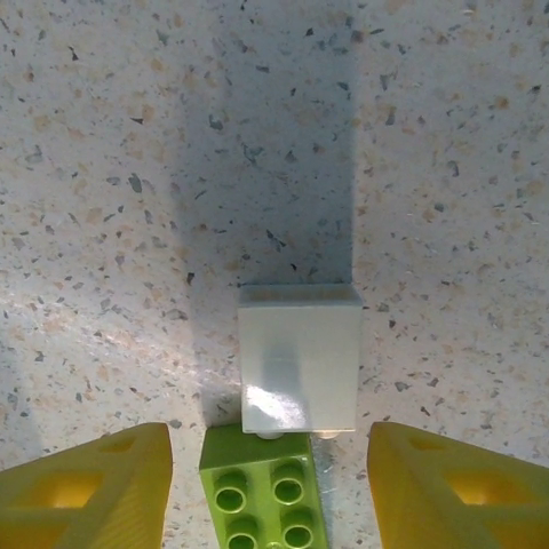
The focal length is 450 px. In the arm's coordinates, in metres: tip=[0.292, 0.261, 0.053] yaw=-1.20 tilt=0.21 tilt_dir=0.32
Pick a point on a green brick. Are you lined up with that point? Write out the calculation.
Green brick: at (263, 501)
Going straight down, the gripper lands at: (267, 384)
Error right in the picture ≈ 0.000 m
Error up in the picture ≈ -0.034 m
Picture right, in the arm's axes = (cos(yaw), sin(yaw)) = (cos(-1.20), sin(-1.20)) = (0.362, -0.932)
Picture up, in the arm's axes = (-sin(yaw), cos(yaw)) = (0.932, 0.362)
Move = error right · picture right + error up · picture up = 0.000 · (0.362, -0.932) + (-0.034) · (0.932, 0.362) = (-0.032, -0.012) m
Goal = tip + move = (0.292, 0.261) + (-0.032, -0.012) = (0.260, 0.249) m
Distance to move = √((-0.032)² + (-0.012)²) = 0.034 m
Lined up (within 0.02 m)? 0.034 ≥ 0.02, so no
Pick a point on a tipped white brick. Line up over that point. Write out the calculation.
Tipped white brick: at (302, 372)
Going straight down, the gripper lands at: (267, 384)
Error right in the picture ≈ 0.010 m
Error up in the picture ≈ 0.004 m
Picture right, in the arm's axes = (cos(yaw), sin(yaw)) = (cos(-1.20), sin(-1.20)) = (0.362, -0.932)
Picture up, in the arm's axes = (-sin(yaw), cos(yaw)) = (0.932, 0.362)
Move = error right · picture right + error up · picture up = 0.010 · (0.362, -0.932) + 0.004 · (0.932, 0.362) = (0.007, -0.008) m
Goal = tip + move = (0.292, 0.261) + (0.007, -0.008) = (0.299, 0.253) m
Distance to move = √(0.007² + (-0.008)²) = 0.011 m
Already lined up (within 0.02 m)? 0.011 < 0.02, so yes
